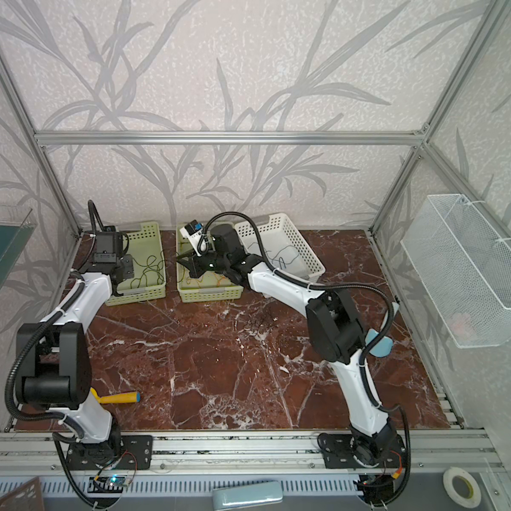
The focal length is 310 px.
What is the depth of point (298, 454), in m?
0.765
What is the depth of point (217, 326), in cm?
97.0
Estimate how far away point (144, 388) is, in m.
0.851
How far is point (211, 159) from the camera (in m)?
1.049
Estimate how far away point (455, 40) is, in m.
0.790
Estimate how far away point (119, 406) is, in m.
0.825
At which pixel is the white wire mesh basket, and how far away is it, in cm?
(482, 290), 64.1 cm
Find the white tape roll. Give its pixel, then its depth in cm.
(452, 472), 71.8 cm
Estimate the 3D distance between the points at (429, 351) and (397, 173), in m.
0.594
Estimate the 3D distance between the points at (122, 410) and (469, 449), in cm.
86.8
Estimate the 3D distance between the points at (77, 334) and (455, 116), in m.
1.102
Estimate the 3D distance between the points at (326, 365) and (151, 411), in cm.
49.8
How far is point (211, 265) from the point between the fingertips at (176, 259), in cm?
14.2
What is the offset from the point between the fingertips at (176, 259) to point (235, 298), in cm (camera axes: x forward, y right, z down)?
10.3, 18.2, 13.1
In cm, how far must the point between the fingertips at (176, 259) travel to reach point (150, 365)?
31.1
